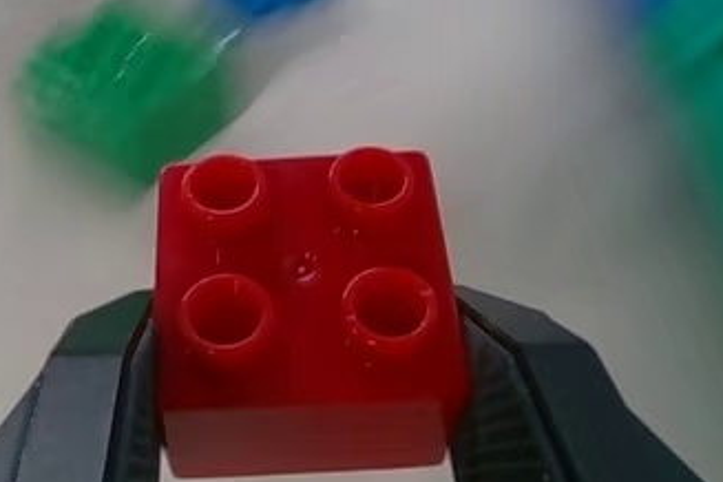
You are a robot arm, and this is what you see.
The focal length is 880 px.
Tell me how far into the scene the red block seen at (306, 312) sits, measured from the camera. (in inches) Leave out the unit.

3

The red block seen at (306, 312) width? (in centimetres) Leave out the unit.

3

